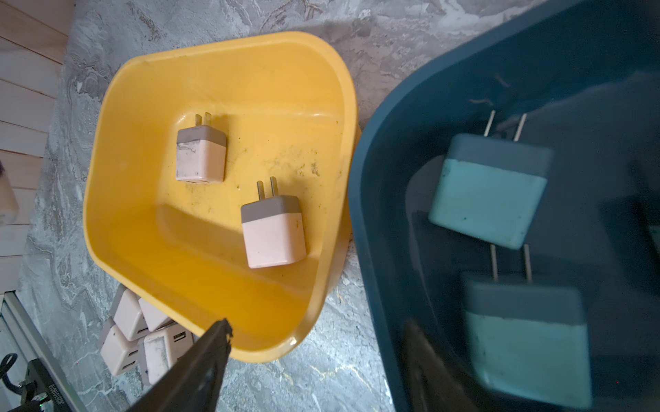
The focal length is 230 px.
- How far does the camera sit from the point at column 257, row 328?
- roughly 14.7 cm
- How far does the camera sit from the point at column 234, row 322?
- roughly 15.1 cm
- How far does the camera sit from the point at column 205, row 387?
- roughly 7.6 cm
- How far does the camera sit from the point at column 361, row 374?
- roughly 15.7 cm
- How far does the camera sit from the point at column 72, row 16?
- roughly 43.6 cm
